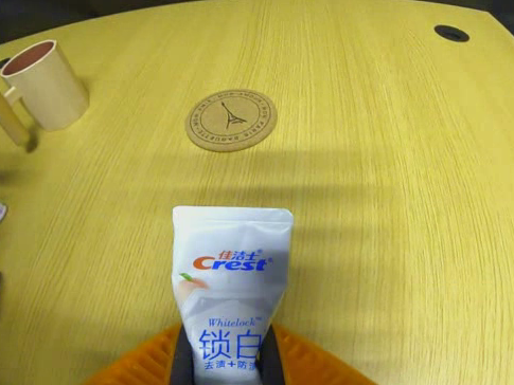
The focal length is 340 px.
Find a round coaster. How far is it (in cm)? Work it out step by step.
Location: (233, 116)
Edges: (187, 125), (274, 115)
Size in pixels = sqrt((274 - 187)**2 + (125 - 115)**2) = 88 px
True size ~ 9.0 cm
Distance from the camera = focal length * true size / size in pixels = 340 * 9.0 / 88 = 34.8 cm
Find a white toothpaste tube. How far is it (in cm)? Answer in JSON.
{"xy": [228, 277], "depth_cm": 12.8}
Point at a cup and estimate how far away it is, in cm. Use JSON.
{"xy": [39, 76], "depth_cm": 32.3}
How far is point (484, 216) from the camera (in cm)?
22.3
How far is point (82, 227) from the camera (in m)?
0.291
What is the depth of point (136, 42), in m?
0.496
